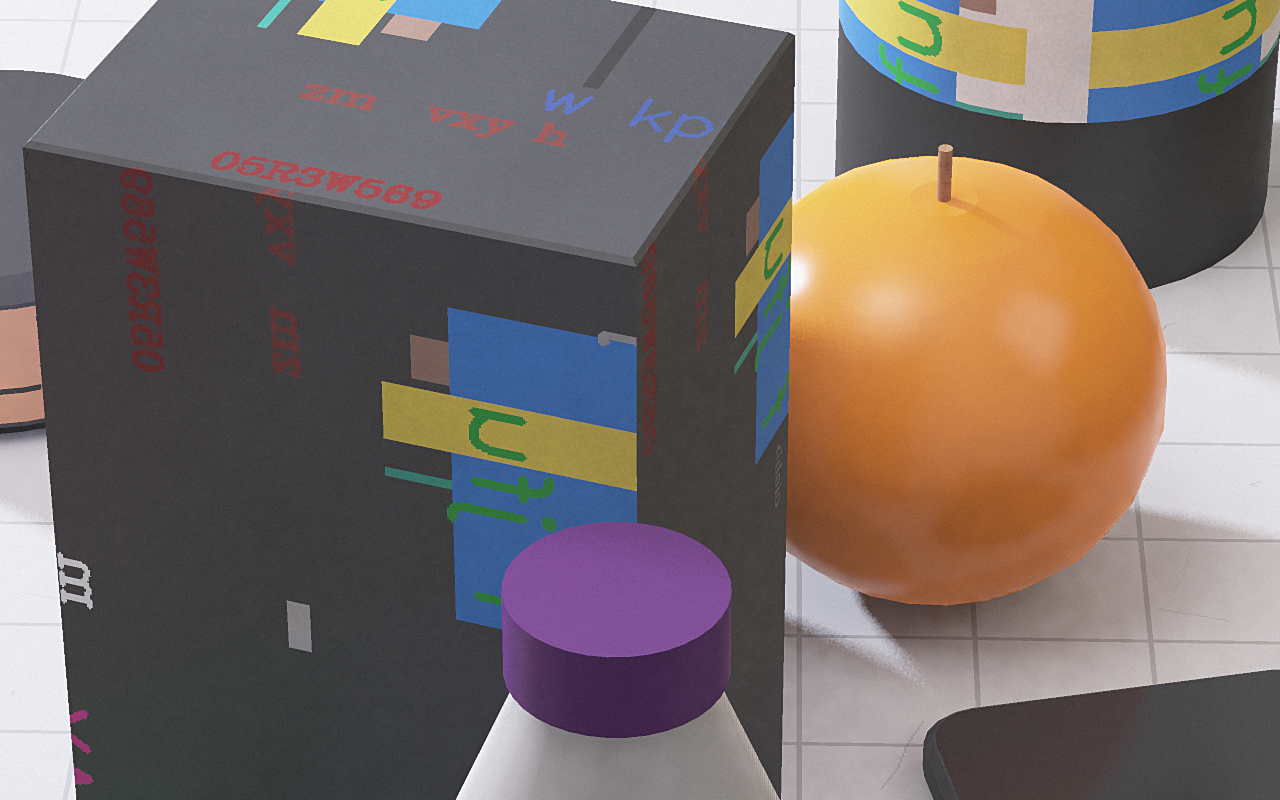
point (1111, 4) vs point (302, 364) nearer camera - Point (302, 364)
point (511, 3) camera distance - 71.7 cm
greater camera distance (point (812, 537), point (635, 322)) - Point (812, 537)
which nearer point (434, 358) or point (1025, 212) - Point (434, 358)
